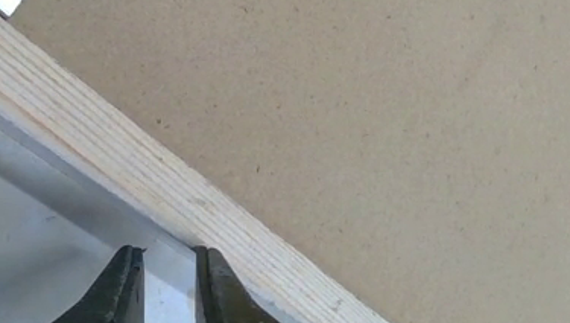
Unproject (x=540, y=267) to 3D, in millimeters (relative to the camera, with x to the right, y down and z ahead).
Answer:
(94, 40, 265)

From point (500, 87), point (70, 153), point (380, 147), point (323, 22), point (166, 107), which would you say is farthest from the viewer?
point (500, 87)

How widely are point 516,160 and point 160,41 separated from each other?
5.77 inches

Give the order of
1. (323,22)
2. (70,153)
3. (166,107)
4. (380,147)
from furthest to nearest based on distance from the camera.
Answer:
1. (380,147)
2. (323,22)
3. (166,107)
4. (70,153)

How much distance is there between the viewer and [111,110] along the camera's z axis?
0.431 feet

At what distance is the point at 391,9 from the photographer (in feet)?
0.639

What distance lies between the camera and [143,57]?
0.145 meters

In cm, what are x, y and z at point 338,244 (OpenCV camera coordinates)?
(1.4, 2.4, 19.4)

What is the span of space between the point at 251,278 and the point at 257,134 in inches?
1.43

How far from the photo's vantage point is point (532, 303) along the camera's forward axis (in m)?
0.266

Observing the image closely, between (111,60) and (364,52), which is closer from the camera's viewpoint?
(111,60)

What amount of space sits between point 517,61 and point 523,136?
0.087 feet

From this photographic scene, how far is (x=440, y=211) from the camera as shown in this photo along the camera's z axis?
0.729ft

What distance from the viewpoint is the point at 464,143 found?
8.85 inches

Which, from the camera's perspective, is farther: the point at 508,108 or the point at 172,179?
the point at 508,108

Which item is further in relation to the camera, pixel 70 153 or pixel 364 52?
pixel 364 52

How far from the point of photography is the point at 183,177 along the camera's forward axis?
144mm

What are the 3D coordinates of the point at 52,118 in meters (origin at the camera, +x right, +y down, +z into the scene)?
(-0.045, -0.008, 0.122)

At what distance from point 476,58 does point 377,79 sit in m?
0.044

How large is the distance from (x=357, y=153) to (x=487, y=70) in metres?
0.061

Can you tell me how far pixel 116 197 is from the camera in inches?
5.28

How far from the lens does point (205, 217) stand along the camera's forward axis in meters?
0.149
